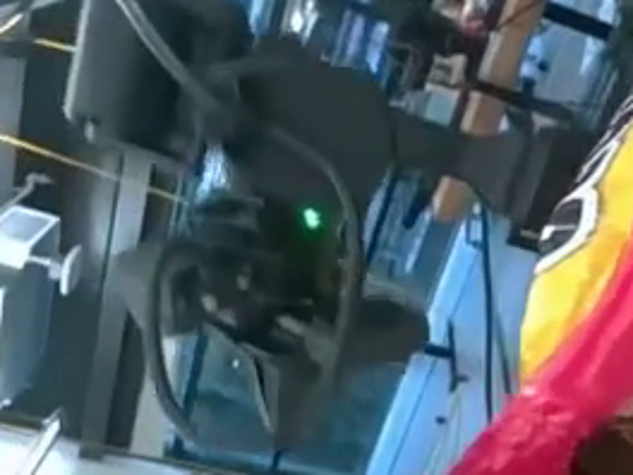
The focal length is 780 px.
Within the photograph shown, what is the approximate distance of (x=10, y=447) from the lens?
458.1 centimetres

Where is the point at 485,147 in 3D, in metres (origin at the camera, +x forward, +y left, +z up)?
(0.617, -0.136, 0.072)

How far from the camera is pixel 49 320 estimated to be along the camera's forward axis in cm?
465.7

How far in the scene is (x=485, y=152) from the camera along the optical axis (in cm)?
61.6

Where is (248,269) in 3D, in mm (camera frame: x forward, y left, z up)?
(372, 29, -16)

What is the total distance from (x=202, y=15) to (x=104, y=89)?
5.5 cm

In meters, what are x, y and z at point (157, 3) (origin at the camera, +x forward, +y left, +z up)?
(0.379, 0.067, 0.103)

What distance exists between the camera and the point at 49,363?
184.54 inches

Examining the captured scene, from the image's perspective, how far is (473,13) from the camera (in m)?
1.949

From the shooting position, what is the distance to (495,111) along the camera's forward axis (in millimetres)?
1887

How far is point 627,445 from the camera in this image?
0.284ft

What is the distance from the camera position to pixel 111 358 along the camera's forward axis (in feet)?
15.054

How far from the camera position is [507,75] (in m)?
1.878
